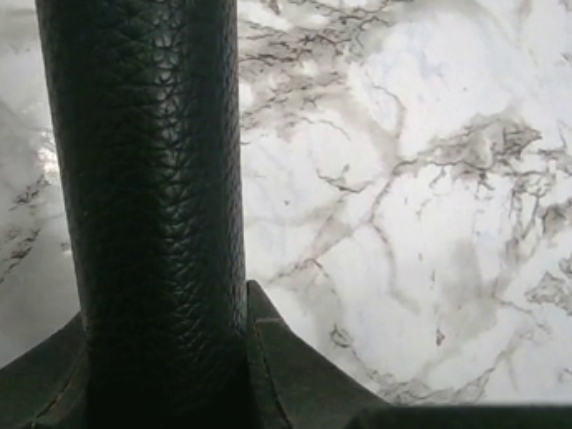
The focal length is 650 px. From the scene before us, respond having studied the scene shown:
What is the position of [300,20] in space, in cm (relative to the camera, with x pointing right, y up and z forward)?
(0.6, 8.9, 30.0)

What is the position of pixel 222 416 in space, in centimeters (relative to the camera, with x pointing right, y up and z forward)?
(-1.0, -3.1, 9.8)

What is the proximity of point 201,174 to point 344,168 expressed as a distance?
0.225 metres

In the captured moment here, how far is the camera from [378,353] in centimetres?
31.4

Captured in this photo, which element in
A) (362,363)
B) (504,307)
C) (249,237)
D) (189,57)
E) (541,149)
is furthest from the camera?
(541,149)

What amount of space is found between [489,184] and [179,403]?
0.316m

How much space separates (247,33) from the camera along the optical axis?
0.279 m

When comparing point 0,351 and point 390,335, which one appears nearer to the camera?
point 0,351

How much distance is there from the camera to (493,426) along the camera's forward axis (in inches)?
1.36

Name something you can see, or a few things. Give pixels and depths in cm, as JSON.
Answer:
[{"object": "pouch", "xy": [146, 90], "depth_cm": 8.1}]

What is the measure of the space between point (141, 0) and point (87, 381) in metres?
0.052

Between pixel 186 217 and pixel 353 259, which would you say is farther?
pixel 353 259

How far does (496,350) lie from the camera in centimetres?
37.1

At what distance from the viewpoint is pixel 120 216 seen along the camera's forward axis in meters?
0.085

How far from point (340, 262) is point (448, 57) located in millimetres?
140

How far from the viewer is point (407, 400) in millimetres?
324

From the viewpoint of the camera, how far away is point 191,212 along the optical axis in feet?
0.290

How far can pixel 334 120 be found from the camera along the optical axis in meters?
0.308
